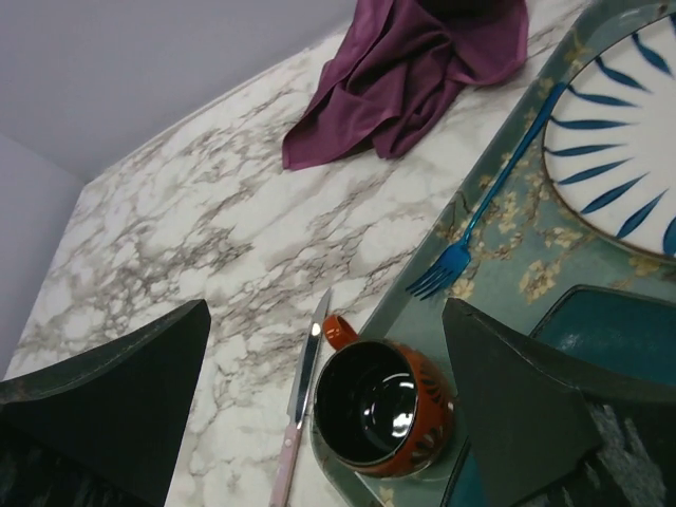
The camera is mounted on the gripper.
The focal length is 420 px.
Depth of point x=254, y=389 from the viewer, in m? 0.377
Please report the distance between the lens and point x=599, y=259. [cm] 25.9
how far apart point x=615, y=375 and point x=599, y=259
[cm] 21.1
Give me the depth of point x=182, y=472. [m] 0.380
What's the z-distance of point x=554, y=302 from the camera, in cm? 26.3
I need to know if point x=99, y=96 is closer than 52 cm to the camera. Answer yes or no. No.
